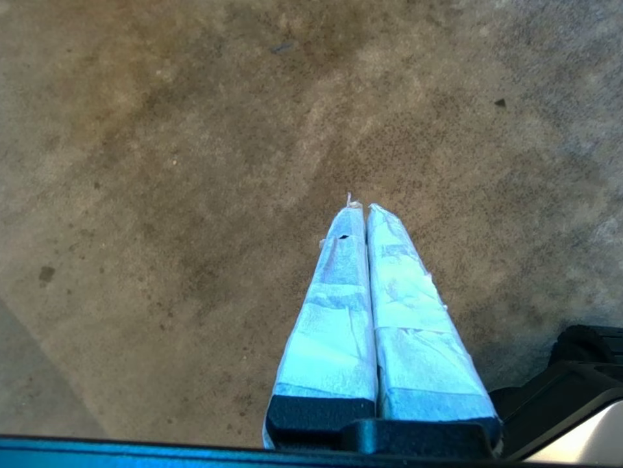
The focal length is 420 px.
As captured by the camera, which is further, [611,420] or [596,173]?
[596,173]

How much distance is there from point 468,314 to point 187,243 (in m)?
0.393

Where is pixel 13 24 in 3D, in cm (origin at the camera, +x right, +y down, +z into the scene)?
(-39.0, -27.4, 56.1)

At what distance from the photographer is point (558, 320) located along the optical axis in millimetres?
558

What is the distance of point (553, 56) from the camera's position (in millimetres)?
540

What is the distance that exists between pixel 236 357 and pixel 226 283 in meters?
0.104

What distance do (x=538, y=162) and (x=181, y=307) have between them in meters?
0.517

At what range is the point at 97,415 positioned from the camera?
1.917 ft

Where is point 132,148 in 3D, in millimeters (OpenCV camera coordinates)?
(-239, -113, 563)

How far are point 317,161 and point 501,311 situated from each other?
1.055ft

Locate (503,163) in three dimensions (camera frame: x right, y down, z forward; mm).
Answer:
(254, -93, 550)

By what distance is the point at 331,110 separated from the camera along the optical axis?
554 millimetres

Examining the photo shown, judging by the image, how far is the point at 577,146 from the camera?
1.788 feet

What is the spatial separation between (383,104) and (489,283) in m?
0.279

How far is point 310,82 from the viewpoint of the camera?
0.553 metres

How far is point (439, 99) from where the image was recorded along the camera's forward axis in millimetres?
548

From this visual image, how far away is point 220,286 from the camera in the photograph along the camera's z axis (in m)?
0.569

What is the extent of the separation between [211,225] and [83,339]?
238mm

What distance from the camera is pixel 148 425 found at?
1.912 feet
